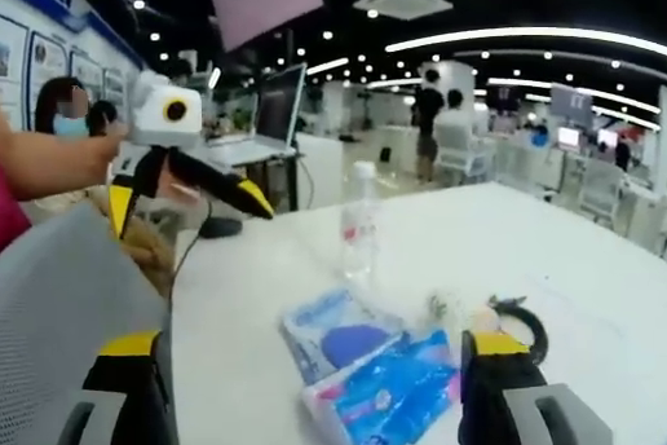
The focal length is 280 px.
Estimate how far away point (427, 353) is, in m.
0.21
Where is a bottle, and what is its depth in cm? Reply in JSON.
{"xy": [361, 208], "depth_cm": 37.7}
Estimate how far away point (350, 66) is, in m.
4.98
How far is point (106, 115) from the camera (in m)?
1.18
